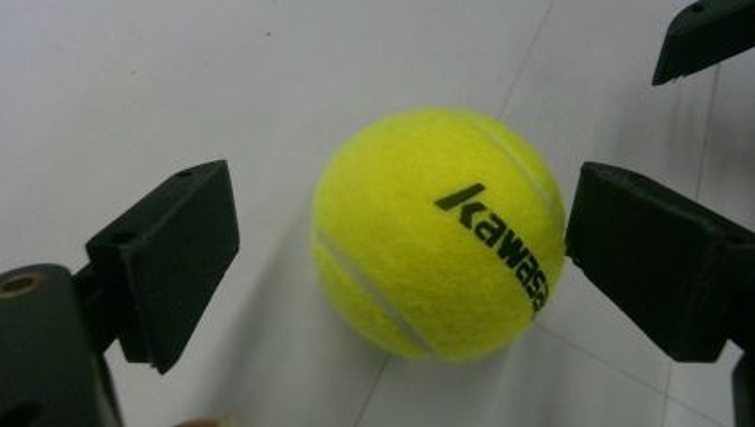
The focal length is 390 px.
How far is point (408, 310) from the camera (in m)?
0.082
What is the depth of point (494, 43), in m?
0.193
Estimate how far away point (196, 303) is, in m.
0.082
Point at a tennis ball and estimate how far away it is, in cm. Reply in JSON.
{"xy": [438, 249], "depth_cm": 7.8}
